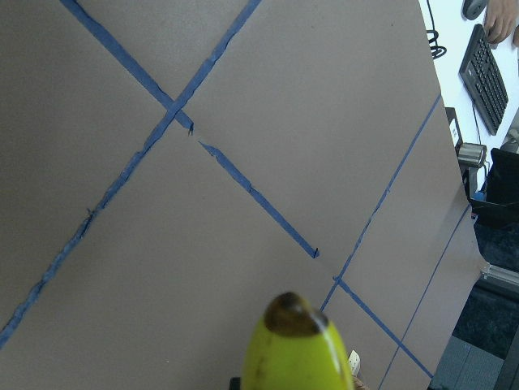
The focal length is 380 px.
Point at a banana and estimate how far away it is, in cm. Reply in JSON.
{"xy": [296, 353], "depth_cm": 11.3}
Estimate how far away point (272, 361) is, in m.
0.114
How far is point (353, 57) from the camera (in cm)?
48.6
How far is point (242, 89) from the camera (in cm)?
37.2
